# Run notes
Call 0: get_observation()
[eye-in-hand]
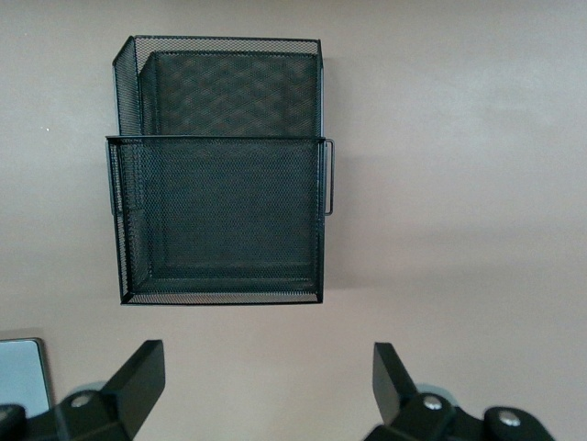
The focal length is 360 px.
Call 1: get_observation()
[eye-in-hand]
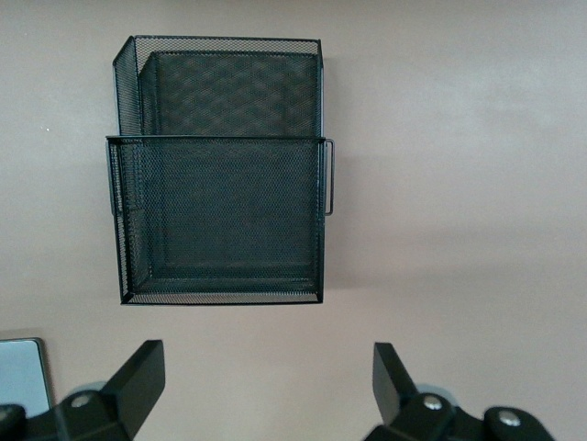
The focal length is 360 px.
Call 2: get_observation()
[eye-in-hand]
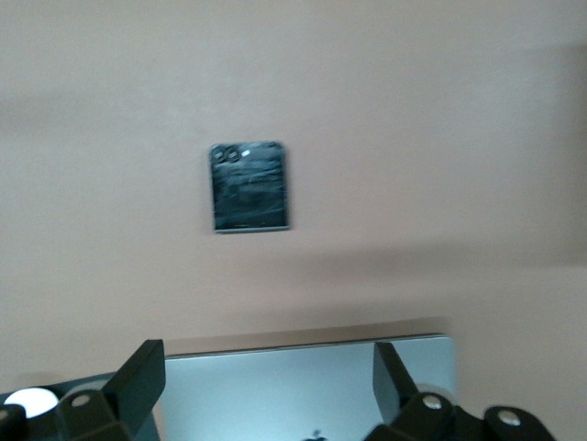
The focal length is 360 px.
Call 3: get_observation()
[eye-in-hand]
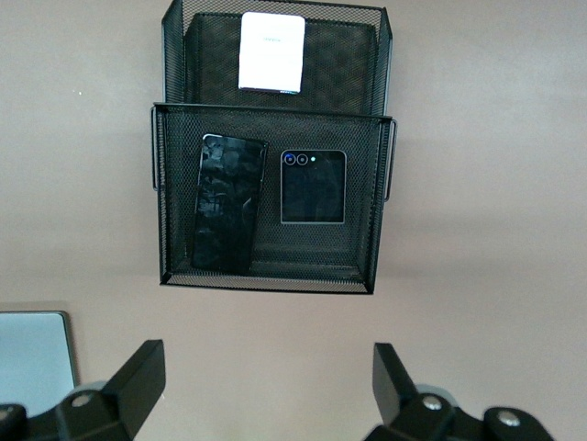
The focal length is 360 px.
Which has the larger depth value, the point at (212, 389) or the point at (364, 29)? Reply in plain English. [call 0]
Between the point at (212, 389) and the point at (364, 29), the greater distance from the camera belongs to the point at (212, 389).

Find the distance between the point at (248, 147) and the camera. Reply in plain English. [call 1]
The scene depth at the point at (248, 147) is 16.4in.

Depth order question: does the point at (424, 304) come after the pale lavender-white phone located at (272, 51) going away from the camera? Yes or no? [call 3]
Yes.

